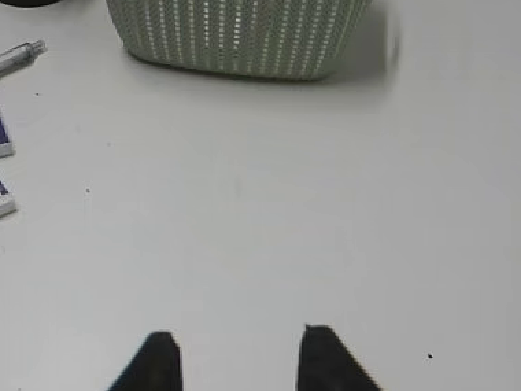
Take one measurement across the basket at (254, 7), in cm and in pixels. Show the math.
Actual size ≈ 18.4 cm
Edges: (108, 8), (365, 8)
Size in pixels = 365 − 108 = 257 px
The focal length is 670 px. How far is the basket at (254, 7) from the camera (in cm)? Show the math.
Distance from the camera = focal length × actual size ÷ size in pixels = 670 × 18.4 ÷ 257 = 48.0 cm
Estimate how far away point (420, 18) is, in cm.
59.0
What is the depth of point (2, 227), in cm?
41.8
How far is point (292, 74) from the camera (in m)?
0.52
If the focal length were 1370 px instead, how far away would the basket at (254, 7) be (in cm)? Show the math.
Distance from the camera = focal length × actual size ÷ size in pixels = 1370 × 18.4 ÷ 257 = 98.1 cm
